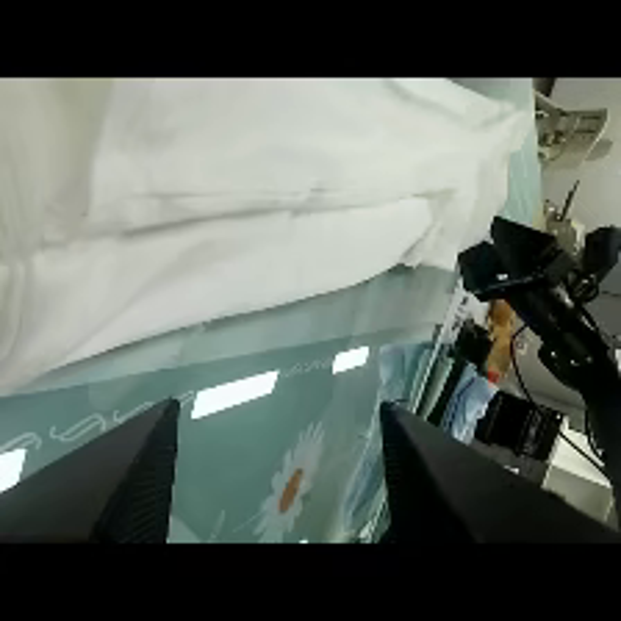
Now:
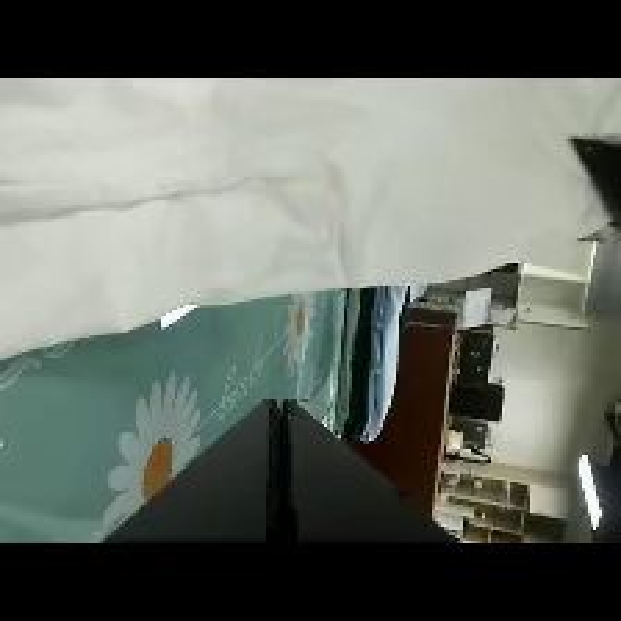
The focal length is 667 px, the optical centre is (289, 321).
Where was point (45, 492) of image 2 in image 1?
[252, 465]
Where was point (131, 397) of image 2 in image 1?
[301, 426]
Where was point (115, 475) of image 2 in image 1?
[277, 478]
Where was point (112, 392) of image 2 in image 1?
[296, 415]
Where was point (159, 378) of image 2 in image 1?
[316, 420]
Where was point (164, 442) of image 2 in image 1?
[302, 471]
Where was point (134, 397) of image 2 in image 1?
[302, 426]
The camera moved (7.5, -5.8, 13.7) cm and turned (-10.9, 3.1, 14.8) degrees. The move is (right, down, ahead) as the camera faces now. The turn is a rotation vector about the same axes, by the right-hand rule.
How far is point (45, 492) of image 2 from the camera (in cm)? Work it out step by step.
Same point in image 1: (252, 465)
Lens distortion: small
With the camera's turn undone = (252, 465) rotated by (10.9, -3.1, -14.8) degrees = (238, 347)
Disparity in x = 238 − 45 = 193 px
Pixels from centre = 238 − 289 = -51 px
Depth = (focal length × move right − pixels from centre × move ahead) ÷ disparity = (667 × 7.5 − (-51) × 13.7) ÷ 193 = (5002.5 − (-698.7)) ÷ 193 = 5701.2 ÷ 193 = 29.5 cm
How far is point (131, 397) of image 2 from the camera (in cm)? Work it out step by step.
Same point in image 1: (301, 426)
Lens distortion: small
With the camera's turn undone = (301, 426) rotated by (10.9, -3.1, -14.8) degrees = (275, 298)
Disparity in x = 275 − 131 = 144 px
Pixels from centre = 275 − 289 = -14 px
Depth = (focal length × move right − pixels from centre × move ahead) ÷ disparity = (667 × 7.5 − (-14) × 13.7) ÷ 144 = (5002.5 − (-191.8)) ÷ 144 = 5194.3 ÷ 144 = 36.1 cm
